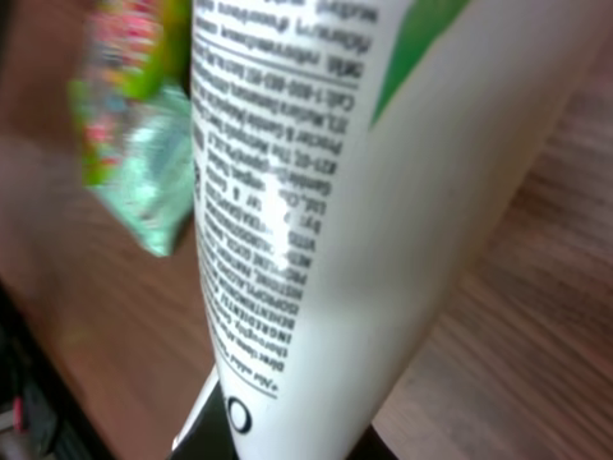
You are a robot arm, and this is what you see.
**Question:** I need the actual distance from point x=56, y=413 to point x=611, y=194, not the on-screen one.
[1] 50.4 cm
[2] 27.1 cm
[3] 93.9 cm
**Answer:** [1]

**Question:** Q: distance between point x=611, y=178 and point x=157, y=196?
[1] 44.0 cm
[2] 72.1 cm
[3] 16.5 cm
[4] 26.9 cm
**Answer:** [4]

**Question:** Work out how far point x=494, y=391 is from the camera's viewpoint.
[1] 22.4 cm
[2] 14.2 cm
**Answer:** [1]

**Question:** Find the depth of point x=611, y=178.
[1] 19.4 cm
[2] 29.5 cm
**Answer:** [1]

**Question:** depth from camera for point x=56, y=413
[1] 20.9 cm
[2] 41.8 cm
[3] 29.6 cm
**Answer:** [2]

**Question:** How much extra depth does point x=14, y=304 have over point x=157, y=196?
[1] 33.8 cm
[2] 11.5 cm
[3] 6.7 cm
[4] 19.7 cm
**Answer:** [4]

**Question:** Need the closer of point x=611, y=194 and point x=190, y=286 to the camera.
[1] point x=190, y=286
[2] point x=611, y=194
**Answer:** [2]

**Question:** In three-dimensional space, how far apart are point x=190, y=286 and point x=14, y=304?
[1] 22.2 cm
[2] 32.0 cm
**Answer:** [2]

